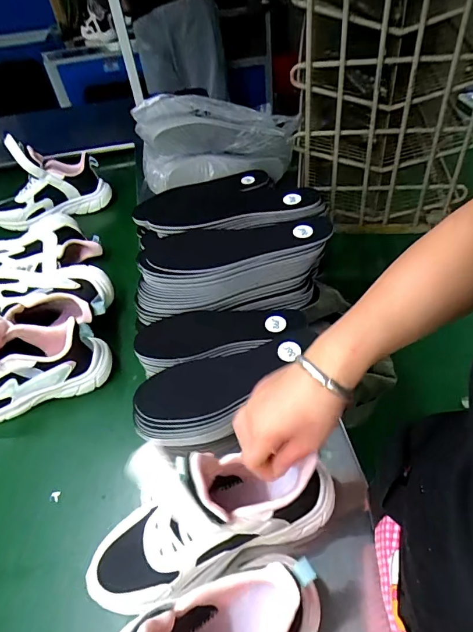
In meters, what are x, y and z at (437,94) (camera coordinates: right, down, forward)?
(0.669, -0.735, 1.352)

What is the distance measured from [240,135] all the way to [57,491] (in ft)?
2.233

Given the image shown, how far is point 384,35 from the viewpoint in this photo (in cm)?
122.8

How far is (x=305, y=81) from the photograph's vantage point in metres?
1.372

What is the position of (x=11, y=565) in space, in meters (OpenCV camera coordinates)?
(-0.245, 0.273, 0.456)

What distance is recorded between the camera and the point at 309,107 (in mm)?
1416

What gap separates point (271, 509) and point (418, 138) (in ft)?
5.005

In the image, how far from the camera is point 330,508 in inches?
15.90

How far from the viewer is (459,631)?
21.9 centimetres

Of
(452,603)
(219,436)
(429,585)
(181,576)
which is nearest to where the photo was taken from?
(452,603)

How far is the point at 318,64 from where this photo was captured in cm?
133.0

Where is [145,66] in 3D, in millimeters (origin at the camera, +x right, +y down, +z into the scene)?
(-439, -1215, 2042)

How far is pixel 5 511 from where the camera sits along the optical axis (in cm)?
49.8

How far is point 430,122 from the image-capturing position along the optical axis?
1432 millimetres

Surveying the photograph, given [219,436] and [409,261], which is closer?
[409,261]

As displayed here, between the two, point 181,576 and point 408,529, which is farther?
point 181,576

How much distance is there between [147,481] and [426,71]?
5.098 ft

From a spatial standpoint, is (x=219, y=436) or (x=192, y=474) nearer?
(x=192, y=474)

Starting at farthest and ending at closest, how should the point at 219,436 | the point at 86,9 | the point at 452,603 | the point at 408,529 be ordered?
1. the point at 86,9
2. the point at 219,436
3. the point at 408,529
4. the point at 452,603

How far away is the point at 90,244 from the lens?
77.5 centimetres

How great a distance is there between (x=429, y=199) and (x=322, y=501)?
1.540 metres

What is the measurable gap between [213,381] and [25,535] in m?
0.276

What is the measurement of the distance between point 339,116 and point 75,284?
1212 millimetres
